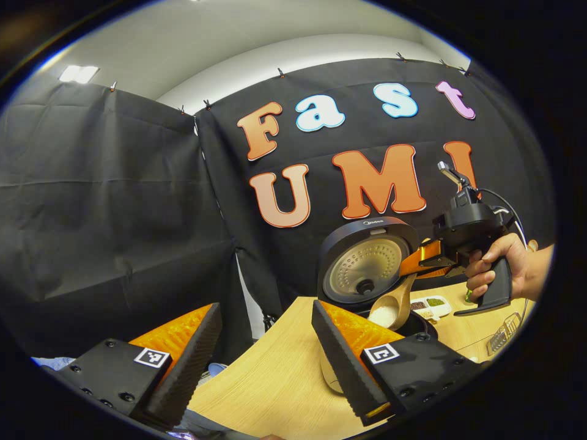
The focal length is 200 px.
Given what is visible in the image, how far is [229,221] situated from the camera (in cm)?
109.6

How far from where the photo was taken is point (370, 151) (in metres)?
0.739

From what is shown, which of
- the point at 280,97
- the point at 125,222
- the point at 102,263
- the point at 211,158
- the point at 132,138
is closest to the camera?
the point at 102,263

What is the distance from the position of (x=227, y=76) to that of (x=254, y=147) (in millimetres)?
828

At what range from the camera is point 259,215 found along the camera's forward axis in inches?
41.53

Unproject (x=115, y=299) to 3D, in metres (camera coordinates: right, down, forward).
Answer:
(-0.591, 0.315, 0.402)

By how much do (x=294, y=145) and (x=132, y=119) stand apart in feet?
2.769

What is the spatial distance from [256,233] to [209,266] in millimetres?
340

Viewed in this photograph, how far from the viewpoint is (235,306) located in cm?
103.9

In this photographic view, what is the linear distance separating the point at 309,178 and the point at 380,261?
0.585 metres

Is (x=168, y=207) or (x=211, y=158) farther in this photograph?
(x=211, y=158)

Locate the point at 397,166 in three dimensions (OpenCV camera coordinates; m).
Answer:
(0.438, -0.245, 0.699)

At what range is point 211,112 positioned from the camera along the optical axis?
1067 millimetres

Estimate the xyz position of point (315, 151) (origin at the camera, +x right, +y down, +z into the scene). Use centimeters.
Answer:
(11.1, -35.3, 83.9)

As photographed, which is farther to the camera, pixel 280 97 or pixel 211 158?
pixel 211 158

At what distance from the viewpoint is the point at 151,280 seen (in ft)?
1.891

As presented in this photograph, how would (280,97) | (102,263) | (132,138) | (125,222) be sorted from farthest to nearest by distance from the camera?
(280,97), (132,138), (125,222), (102,263)

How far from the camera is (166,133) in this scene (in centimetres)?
83.7

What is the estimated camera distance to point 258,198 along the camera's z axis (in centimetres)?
101.1

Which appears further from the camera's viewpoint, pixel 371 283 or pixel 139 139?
pixel 139 139

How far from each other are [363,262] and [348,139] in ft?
2.092

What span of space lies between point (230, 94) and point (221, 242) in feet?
3.626

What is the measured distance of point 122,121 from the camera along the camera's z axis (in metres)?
0.532
